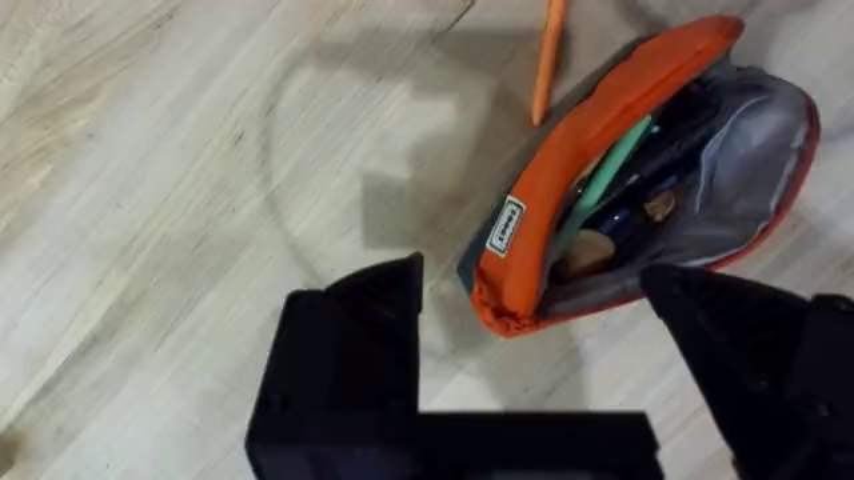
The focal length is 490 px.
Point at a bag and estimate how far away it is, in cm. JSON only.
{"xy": [710, 127], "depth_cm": 29.2}
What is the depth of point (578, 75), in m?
0.329
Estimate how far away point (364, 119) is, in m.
0.335
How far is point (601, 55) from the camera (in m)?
0.326
